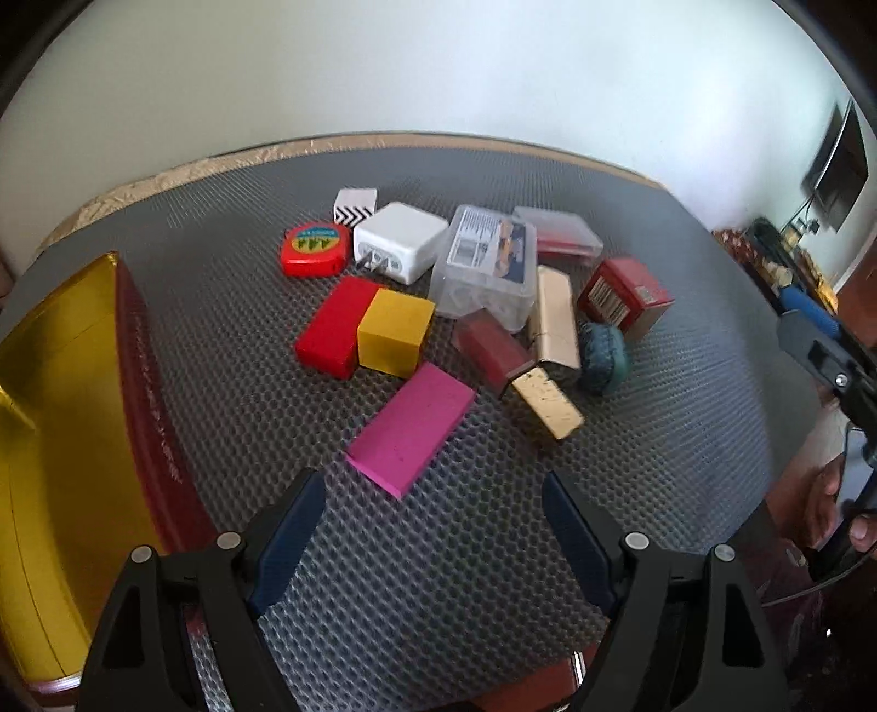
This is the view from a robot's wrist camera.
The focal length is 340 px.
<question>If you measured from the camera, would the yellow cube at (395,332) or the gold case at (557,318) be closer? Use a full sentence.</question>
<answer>Comparing how far the yellow cube at (395,332) and the gold case at (557,318) are from the camera, the nearer is the yellow cube.</answer>
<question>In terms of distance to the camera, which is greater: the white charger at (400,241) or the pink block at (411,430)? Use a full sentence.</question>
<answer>Of the white charger at (400,241) and the pink block at (411,430), the more distant from the viewpoint is the white charger.</answer>
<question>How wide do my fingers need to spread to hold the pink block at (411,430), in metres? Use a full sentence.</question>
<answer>Side to side, the width of the pink block at (411,430) is about 0.035 m.</answer>
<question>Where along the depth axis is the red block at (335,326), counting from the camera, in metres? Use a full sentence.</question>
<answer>Relative to the camera, the red block at (335,326) sits at a depth of 0.180 m.</answer>
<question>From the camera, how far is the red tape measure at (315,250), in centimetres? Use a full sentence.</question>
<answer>Seen from the camera, the red tape measure at (315,250) lies at a depth of 20.9 cm.</answer>
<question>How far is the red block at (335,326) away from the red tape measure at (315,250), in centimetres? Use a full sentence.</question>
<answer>The real-world distance between the red block at (335,326) and the red tape measure at (315,250) is approximately 7.0 cm.</answer>
